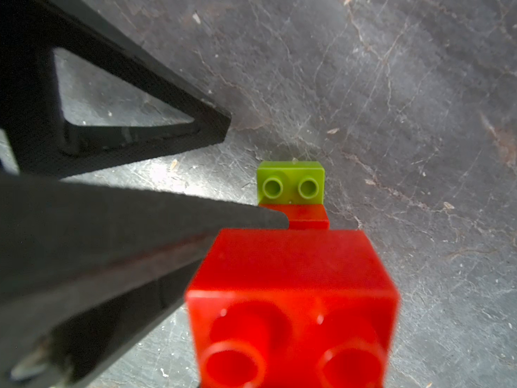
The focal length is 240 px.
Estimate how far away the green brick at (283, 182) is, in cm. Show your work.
Real size ~ 3.1 cm
Endpoints: (257, 182), (324, 182)
Size in pixels = 324 - 257 = 67 px
Depth = focal length * real size / size in pixels = 240 * 3.1 / 67 = 11.1 cm
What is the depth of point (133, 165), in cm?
12.8
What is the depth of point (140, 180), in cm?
13.0
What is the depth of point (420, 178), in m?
0.13
